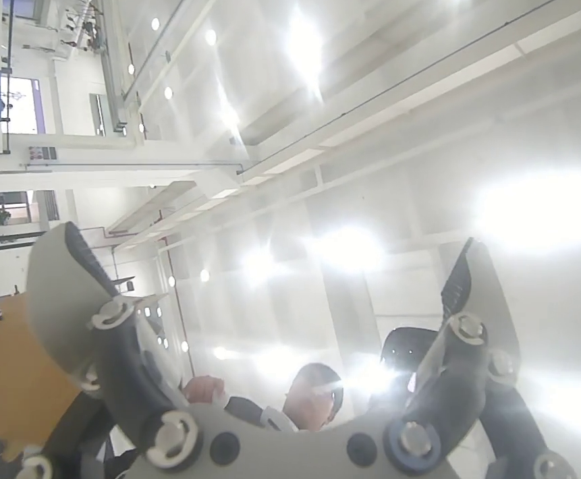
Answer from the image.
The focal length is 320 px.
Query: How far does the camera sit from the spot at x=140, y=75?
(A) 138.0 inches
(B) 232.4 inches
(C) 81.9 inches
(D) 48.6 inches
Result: (B) 232.4 inches
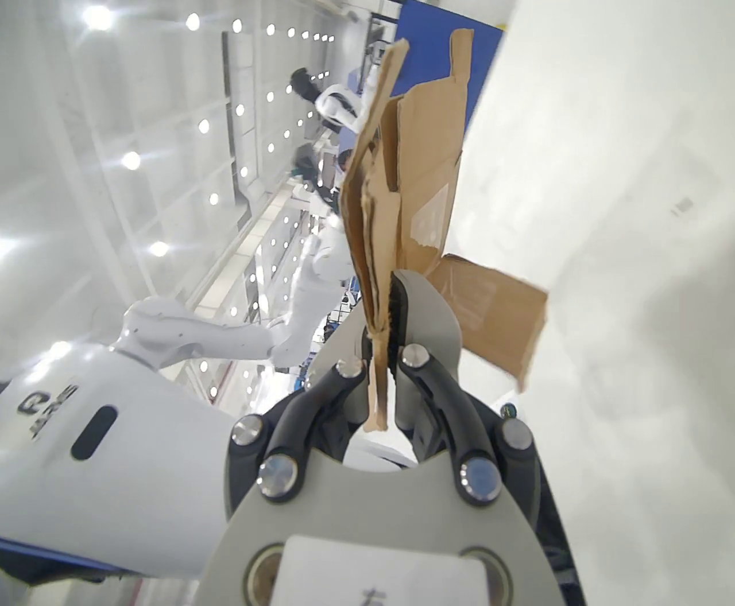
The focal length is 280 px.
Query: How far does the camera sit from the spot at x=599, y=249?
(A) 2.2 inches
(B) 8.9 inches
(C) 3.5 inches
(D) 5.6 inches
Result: (B) 8.9 inches
